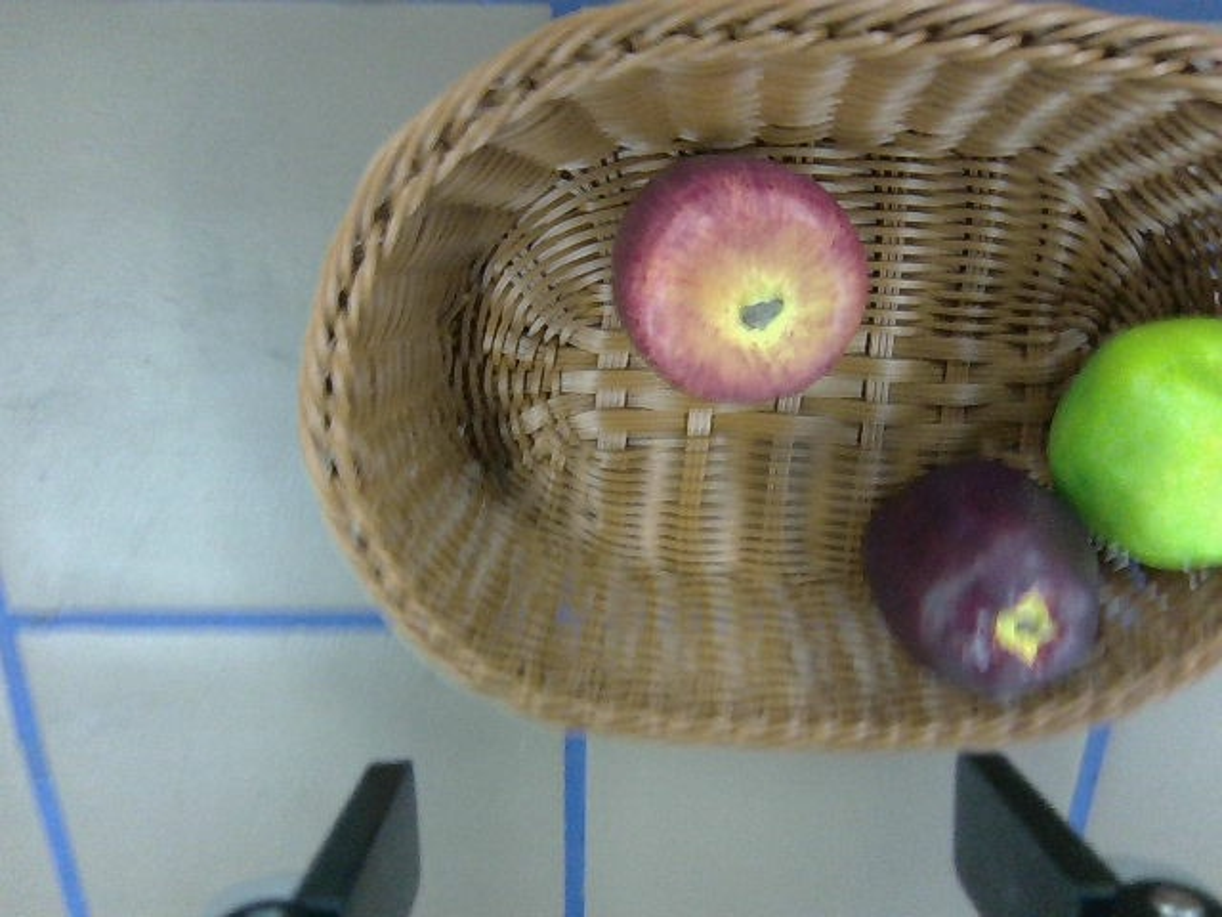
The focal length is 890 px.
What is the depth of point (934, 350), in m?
0.334
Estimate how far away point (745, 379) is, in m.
0.264
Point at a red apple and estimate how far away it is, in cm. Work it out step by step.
Location: (739, 272)
Opposite edges: (613, 278), (867, 278)
Size in pixels = 867 - 613 = 254 px
True size ≈ 7.5 cm
Distance from the camera = focal length · true size / size in pixels = 890 · 7.5 / 254 = 26.3 cm
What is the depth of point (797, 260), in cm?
25.2
